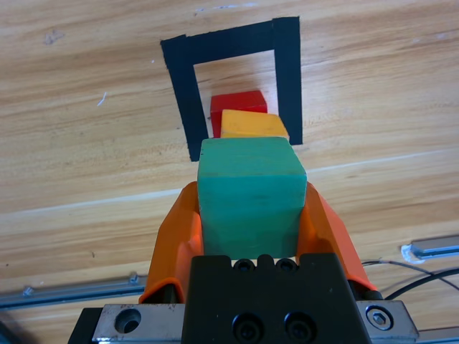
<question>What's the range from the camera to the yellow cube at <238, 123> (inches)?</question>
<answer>About 6.9 inches.</answer>
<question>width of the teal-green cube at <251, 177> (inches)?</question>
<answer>About 1.6 inches.</answer>
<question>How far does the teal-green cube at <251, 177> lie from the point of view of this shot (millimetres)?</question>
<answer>About 106 millimetres.</answer>
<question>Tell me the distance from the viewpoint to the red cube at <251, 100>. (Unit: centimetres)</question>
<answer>About 20.6 centimetres.</answer>
